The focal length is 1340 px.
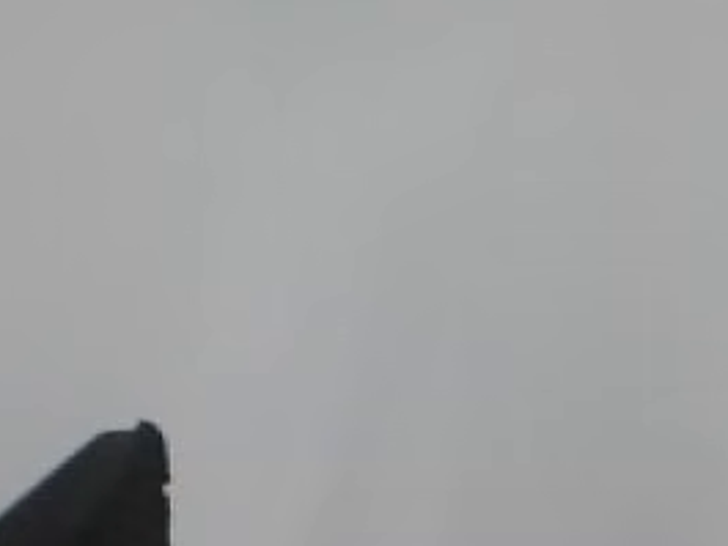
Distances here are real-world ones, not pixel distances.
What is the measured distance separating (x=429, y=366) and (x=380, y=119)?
0.323ft

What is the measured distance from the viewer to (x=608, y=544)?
363 mm

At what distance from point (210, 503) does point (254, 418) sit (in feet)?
0.09

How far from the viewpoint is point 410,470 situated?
1.242 ft

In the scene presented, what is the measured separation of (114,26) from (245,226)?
0.336 ft

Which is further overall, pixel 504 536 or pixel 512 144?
pixel 512 144

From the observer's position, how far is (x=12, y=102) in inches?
18.22

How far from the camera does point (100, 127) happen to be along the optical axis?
0.46 meters

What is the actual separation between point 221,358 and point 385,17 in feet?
0.49

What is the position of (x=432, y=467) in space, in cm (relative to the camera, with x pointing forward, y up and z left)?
(37.9, -5.4, -1.9)

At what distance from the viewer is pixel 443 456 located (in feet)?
1.25

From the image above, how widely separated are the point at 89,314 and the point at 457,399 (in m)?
0.11

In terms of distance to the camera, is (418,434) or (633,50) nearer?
(418,434)

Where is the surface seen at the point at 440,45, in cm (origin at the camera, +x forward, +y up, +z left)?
(47.4, 8.1, -2.7)

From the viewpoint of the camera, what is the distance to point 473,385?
394 millimetres

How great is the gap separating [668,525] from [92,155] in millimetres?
218

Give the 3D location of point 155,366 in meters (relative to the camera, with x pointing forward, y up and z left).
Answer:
(0.402, -0.027, 0.060)

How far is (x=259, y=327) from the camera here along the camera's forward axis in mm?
408

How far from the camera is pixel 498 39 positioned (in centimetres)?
47.3

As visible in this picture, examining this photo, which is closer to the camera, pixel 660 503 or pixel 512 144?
pixel 660 503

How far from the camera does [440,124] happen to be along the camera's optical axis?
17.79 inches
